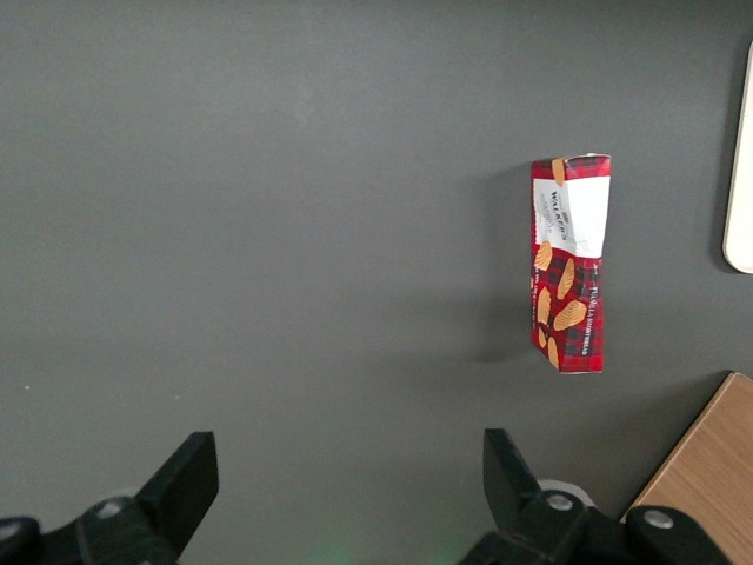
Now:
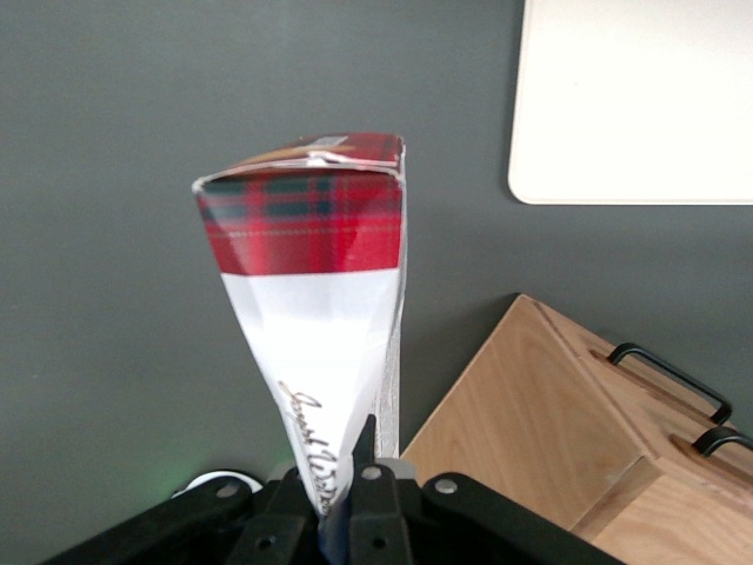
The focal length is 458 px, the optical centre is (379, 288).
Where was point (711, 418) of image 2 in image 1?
out of view
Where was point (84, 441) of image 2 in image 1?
[229, 547]
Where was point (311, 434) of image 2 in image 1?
moved
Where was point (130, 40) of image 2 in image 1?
[335, 128]
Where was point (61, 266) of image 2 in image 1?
[234, 354]
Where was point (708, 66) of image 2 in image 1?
out of view
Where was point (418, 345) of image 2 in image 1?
[613, 432]
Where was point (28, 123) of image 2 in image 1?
[224, 211]
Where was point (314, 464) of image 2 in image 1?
moved
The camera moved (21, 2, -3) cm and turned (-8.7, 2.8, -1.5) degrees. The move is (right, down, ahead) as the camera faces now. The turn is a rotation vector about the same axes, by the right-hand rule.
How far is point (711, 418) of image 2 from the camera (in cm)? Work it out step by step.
In image 1: out of view, so can't triangulate
Depth by eye ≈ 52.2 cm
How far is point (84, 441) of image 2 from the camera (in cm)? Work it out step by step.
In image 1: (229, 547)
Lens distortion: small
Without the rotation = (229, 547) rotated by (8.7, -2.8, 1.5) degrees = (210, 461)
Disparity in x = 210 − 84 = 126 px
Pixels from centre = 210 − 379 = -169 px
Depth = (focal length × move right − pixels from centre × move ahead) / disparity = (458 × 21 − (-169) × (-3)) / 126 = (9618 − 507) / 126 = 9111 / 126 = 72.3 cm
